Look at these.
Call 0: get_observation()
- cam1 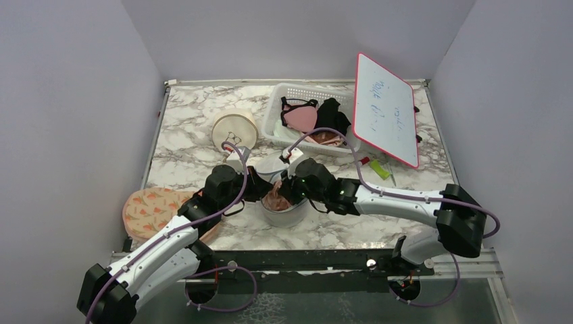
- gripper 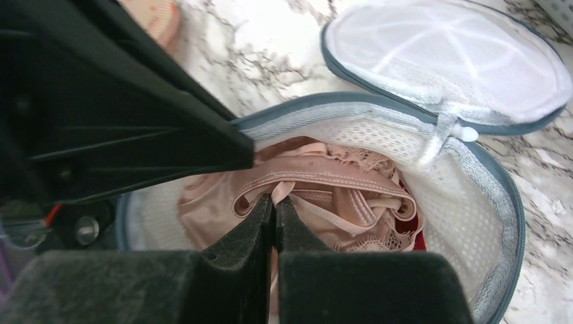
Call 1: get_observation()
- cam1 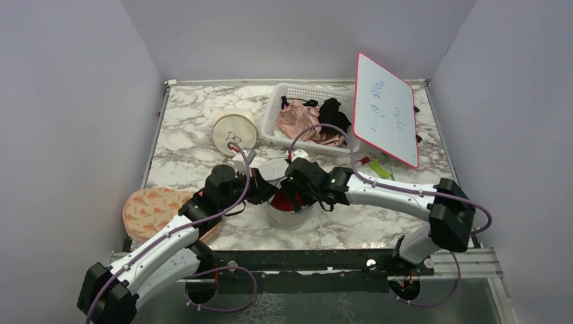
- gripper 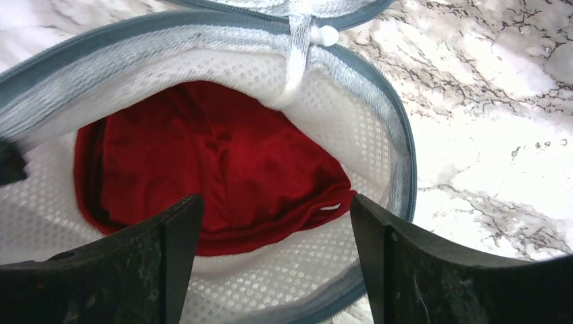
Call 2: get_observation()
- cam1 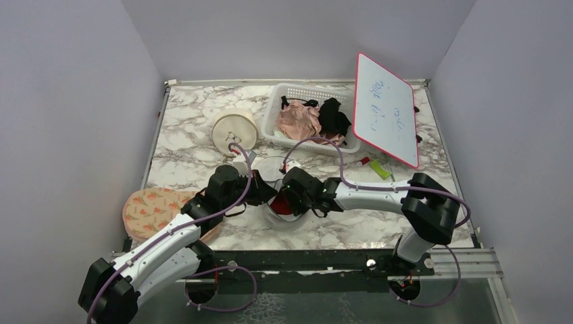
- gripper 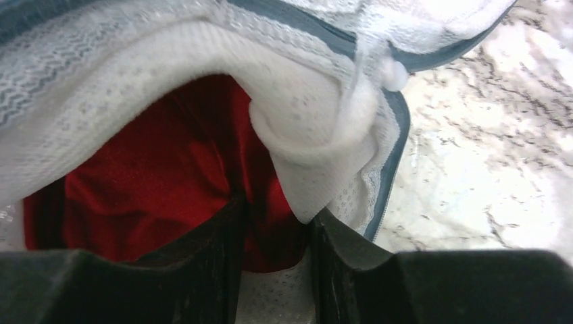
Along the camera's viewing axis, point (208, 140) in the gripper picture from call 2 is 14cm out.
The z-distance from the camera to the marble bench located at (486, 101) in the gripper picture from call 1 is 21cm.
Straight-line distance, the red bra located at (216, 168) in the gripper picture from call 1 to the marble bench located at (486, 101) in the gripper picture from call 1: 20cm.
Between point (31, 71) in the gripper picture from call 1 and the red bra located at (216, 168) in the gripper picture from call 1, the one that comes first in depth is point (31, 71) in the gripper picture from call 1.
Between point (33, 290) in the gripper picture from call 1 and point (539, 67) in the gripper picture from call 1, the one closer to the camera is point (33, 290) in the gripper picture from call 1.
